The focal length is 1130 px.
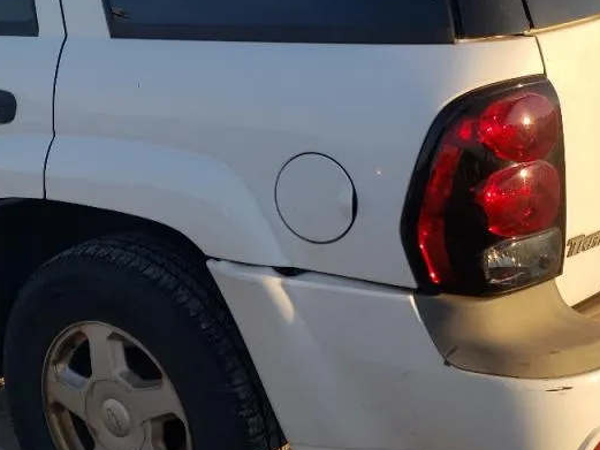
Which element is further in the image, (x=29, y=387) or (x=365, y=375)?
(x=29, y=387)

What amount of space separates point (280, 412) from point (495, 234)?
59 centimetres

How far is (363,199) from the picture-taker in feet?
7.15

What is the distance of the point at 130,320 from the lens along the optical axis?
2.51 metres

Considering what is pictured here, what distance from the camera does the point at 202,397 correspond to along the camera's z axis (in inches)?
96.6

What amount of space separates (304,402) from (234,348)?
190 mm

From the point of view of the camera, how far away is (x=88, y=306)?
8.49 feet

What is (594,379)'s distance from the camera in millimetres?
2179

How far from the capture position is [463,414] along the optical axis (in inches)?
87.1

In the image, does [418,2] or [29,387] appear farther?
[29,387]

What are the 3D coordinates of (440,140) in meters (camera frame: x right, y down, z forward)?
(0.25, -0.16, 2.11)

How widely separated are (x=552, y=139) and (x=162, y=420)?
3.59 ft

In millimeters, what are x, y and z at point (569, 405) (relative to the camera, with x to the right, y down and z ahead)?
(475, 318, 2167)

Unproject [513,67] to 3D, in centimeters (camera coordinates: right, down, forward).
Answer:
(39, -29, 213)

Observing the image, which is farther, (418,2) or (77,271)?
(77,271)

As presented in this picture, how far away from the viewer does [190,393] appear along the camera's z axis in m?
2.47

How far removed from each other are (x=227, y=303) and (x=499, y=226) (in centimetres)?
58

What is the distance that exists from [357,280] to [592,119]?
55cm

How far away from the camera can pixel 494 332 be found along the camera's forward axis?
7.20ft

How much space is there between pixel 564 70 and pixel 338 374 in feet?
2.40

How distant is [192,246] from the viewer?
2.52 metres
